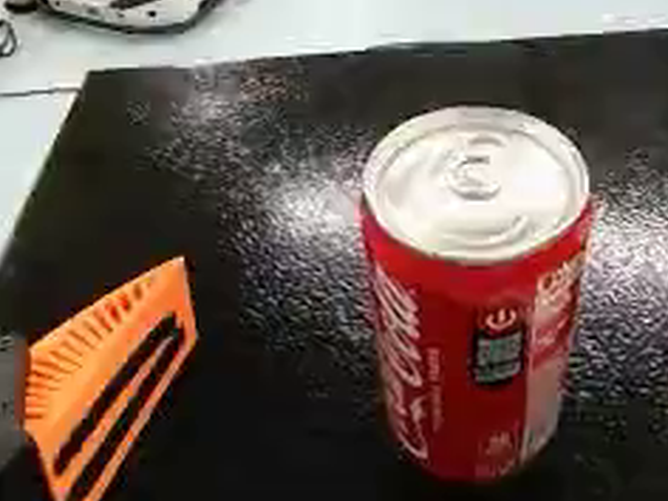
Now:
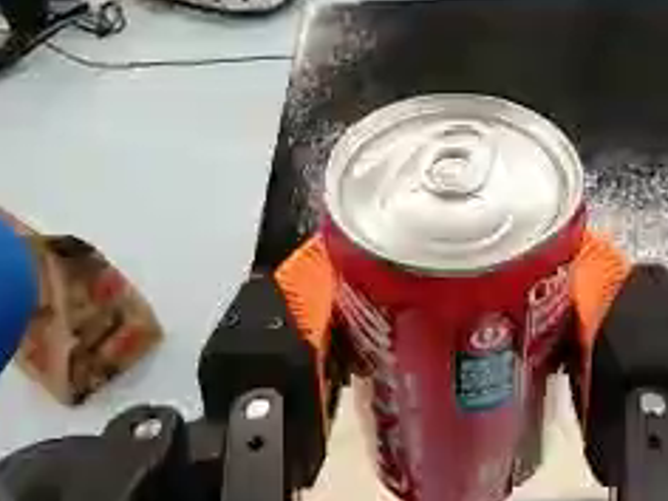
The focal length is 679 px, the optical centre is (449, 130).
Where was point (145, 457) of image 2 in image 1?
on the gripper
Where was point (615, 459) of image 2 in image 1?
on the gripper
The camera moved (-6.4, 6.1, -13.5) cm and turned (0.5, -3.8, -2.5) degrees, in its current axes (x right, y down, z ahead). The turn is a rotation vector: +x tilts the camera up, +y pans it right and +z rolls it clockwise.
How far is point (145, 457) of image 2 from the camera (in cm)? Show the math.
In image 1: it moves with the camera, so can't triangulate
Estimated depth ≈ 11.7 cm
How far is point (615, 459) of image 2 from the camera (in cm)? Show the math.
In image 1: it moves with the camera, so can't triangulate
Estimated depth ≈ 12.2 cm
